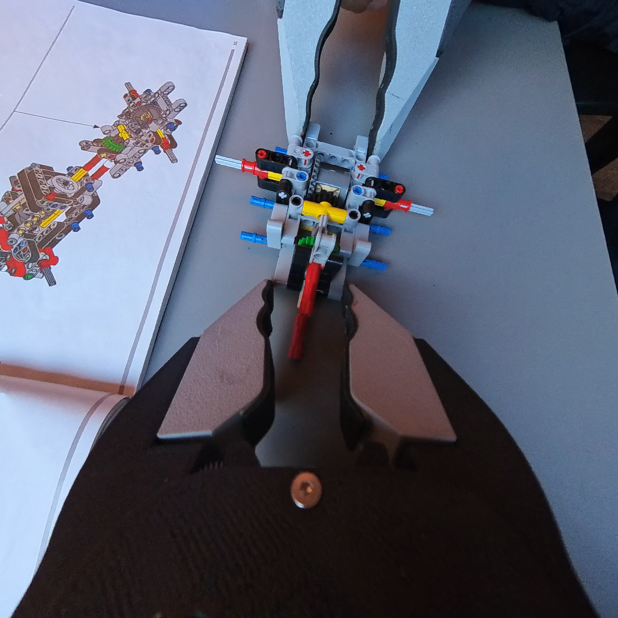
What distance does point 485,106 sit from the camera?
0.203 meters

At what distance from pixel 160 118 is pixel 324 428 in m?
0.220

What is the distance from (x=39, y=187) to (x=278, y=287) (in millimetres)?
152

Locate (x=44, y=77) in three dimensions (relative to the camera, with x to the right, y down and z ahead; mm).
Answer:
(-174, -152, 171)

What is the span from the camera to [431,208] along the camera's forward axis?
0.177 metres

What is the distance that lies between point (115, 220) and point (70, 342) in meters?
0.072

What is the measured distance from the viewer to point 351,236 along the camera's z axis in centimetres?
14.7

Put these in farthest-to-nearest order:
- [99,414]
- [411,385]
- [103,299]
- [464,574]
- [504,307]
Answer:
[504,307] > [103,299] > [99,414] > [411,385] > [464,574]

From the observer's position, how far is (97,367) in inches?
5.20

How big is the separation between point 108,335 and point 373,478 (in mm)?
147

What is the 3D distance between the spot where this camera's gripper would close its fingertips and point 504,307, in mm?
125

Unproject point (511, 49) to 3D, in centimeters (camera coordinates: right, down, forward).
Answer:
(17.3, -22.1, 22.1)

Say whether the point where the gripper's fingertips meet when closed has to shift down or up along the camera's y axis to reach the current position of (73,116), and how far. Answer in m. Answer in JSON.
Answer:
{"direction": "up", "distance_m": 0.108}

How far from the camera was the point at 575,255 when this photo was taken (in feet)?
0.582

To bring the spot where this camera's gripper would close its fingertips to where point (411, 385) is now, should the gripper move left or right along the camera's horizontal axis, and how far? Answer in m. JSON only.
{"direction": "right", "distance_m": 0.030}

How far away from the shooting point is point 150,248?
149 mm

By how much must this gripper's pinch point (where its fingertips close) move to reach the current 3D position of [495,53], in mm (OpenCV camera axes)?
(158, -201, 67)

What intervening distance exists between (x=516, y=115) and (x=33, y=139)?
33.8 cm

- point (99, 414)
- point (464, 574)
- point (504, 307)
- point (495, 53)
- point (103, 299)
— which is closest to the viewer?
point (464, 574)

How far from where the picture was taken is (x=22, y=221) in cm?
14.6

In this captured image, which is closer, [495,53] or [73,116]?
[73,116]

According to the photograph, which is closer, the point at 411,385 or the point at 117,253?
the point at 411,385

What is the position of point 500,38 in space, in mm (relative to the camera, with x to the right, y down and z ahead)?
(165, -234, 224)

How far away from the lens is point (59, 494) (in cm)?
10.3

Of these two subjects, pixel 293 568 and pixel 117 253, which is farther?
pixel 117 253

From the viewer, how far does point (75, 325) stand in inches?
5.35

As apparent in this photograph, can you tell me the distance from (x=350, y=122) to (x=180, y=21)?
0.151 metres
